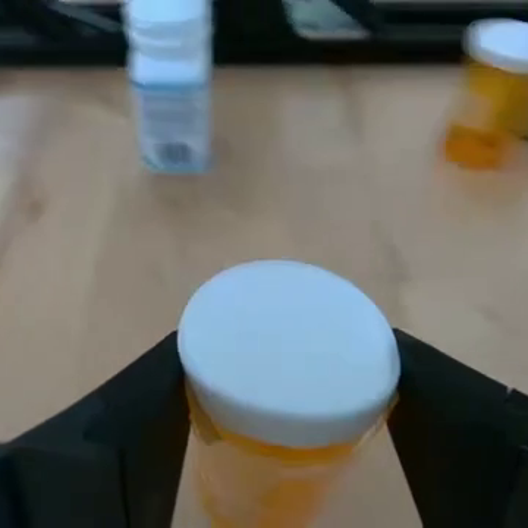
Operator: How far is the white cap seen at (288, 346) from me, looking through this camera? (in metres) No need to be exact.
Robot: about 0.09 metres
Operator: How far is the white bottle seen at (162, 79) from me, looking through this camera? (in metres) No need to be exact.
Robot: about 0.23 metres
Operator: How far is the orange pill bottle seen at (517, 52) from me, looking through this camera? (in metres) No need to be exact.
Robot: about 0.23 metres
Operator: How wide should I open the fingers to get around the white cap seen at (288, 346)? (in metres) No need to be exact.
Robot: about 0.04 metres
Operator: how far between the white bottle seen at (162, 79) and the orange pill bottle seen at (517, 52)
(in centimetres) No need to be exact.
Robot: about 17 centimetres
